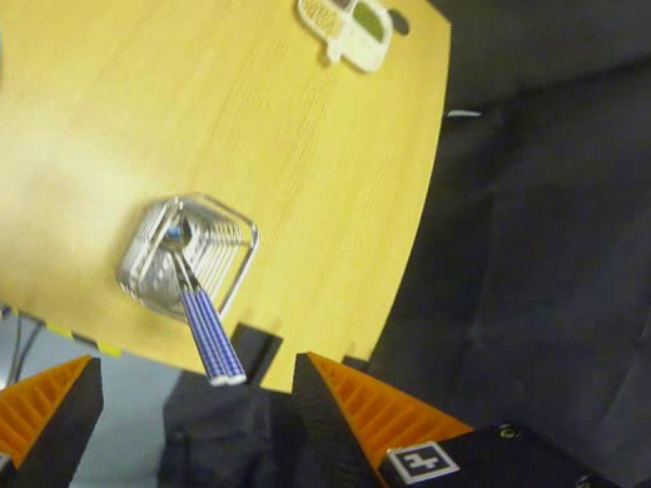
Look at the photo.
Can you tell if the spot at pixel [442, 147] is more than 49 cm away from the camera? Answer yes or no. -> yes
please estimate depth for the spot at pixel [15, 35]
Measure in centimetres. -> about 25.5 cm
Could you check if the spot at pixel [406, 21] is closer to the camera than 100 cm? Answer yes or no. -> yes
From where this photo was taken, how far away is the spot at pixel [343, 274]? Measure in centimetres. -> about 52.0 cm
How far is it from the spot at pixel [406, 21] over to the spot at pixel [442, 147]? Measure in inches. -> about 12.5 in
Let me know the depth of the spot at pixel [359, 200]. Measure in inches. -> about 20.9 in
